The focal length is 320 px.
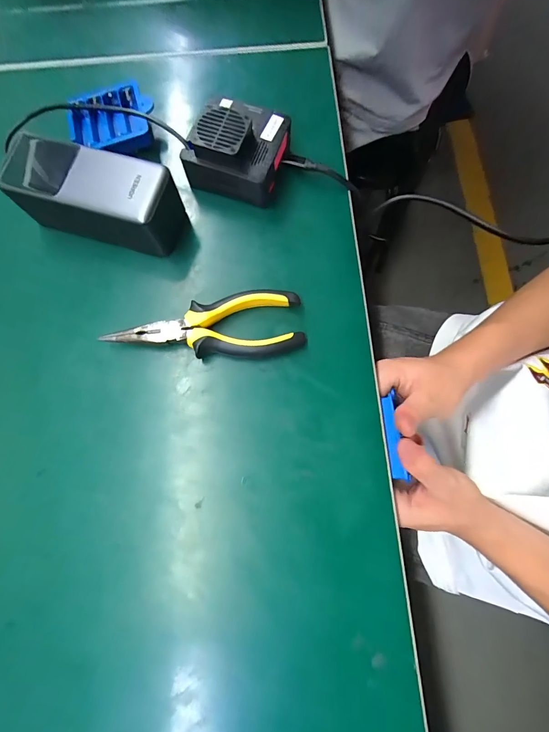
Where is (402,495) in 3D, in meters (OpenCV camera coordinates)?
(0.105, 0.107, 0.270)

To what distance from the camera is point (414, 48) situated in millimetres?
463

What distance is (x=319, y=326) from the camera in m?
0.27

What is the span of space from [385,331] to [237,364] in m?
0.29

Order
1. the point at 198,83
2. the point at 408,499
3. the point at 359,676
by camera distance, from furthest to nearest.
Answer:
the point at 198,83, the point at 408,499, the point at 359,676

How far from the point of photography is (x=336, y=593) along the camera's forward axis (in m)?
0.23

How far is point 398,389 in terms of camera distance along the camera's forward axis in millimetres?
290

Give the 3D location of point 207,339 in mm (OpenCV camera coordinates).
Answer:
(-51, -20, 246)

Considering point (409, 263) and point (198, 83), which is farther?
point (409, 263)

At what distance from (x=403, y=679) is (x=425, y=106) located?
74.9 centimetres

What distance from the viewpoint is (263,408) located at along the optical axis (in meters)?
0.26

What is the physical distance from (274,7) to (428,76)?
12.50 inches

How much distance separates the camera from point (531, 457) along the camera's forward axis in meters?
0.31

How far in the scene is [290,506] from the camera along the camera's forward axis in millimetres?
242

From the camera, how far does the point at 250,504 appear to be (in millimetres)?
243

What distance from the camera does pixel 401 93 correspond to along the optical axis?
0.54m

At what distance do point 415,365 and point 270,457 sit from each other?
153mm

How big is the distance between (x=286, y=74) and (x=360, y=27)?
322 millimetres

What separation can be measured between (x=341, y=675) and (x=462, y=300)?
4.108ft

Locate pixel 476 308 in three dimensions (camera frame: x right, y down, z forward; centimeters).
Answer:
(74.3, -21.3, 120.5)

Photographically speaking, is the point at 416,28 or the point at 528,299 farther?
the point at 416,28

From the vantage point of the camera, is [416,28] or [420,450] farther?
[416,28]

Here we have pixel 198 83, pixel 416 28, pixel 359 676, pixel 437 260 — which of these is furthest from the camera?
pixel 437 260
